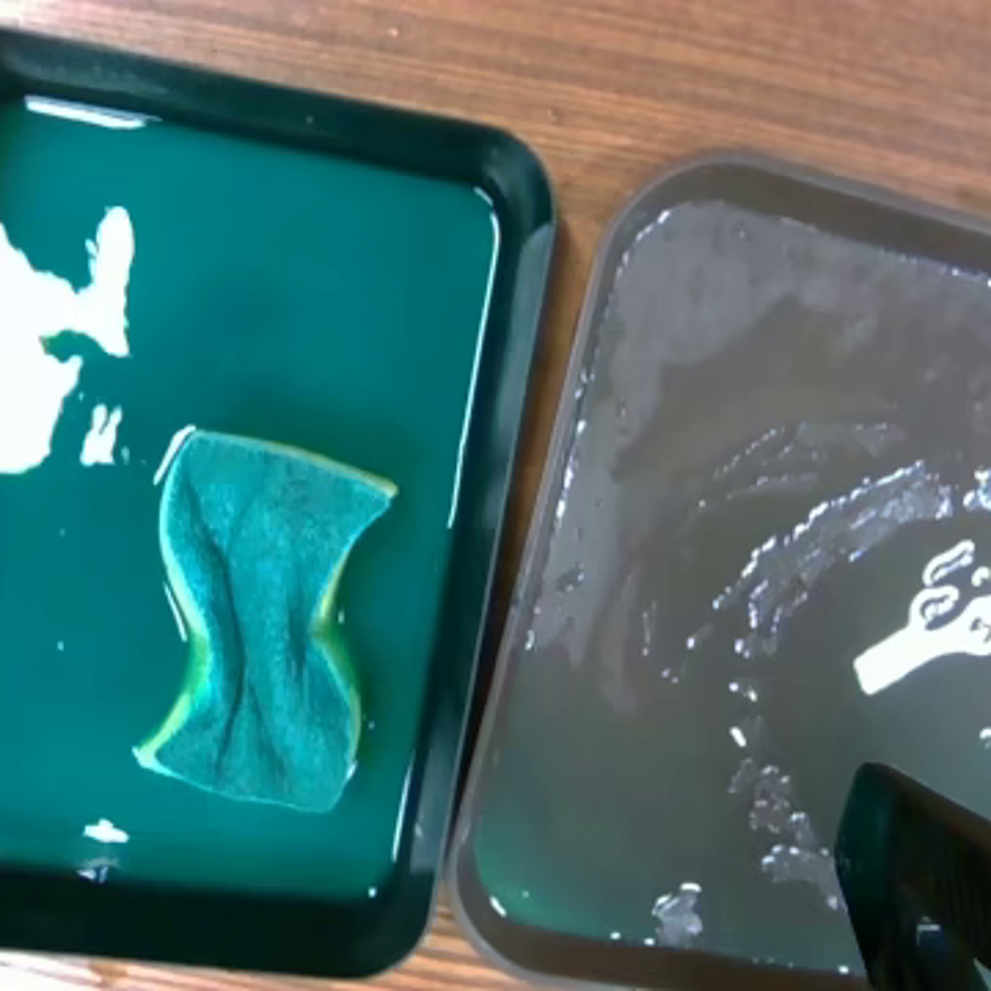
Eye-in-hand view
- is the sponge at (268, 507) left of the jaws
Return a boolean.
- True
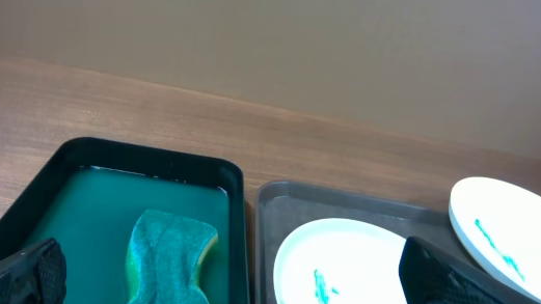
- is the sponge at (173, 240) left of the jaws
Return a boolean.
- True
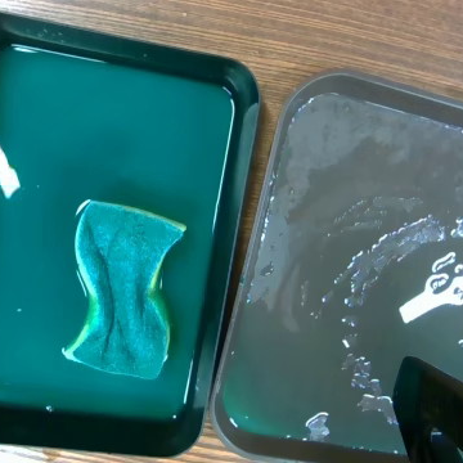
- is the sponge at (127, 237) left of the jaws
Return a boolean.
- True
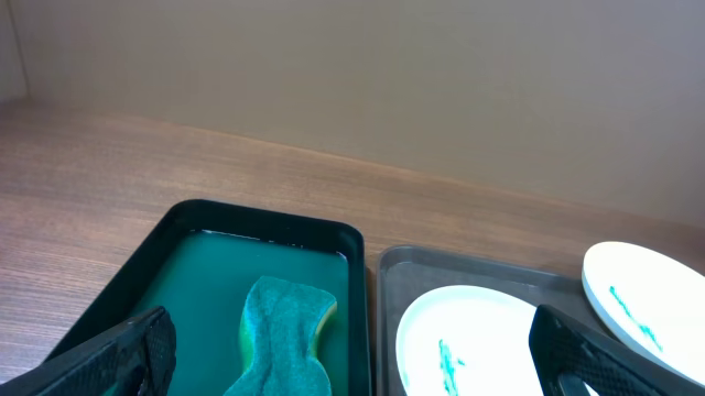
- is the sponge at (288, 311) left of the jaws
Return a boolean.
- True
